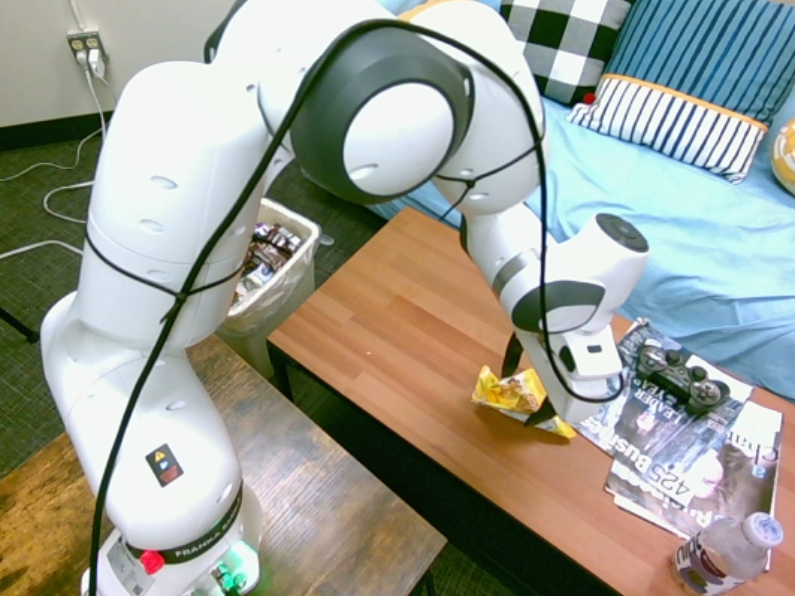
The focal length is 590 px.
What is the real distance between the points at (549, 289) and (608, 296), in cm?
9.7
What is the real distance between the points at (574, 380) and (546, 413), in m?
0.11
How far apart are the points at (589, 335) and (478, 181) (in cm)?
35.3
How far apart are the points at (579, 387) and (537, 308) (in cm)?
15.0
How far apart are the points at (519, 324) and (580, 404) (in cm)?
15.2
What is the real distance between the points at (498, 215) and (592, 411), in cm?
27.5
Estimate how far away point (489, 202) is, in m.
0.48
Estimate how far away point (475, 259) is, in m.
0.70
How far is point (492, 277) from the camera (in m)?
0.67
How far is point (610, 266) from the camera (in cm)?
63.6
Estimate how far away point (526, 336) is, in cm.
82.3
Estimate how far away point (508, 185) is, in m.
0.47
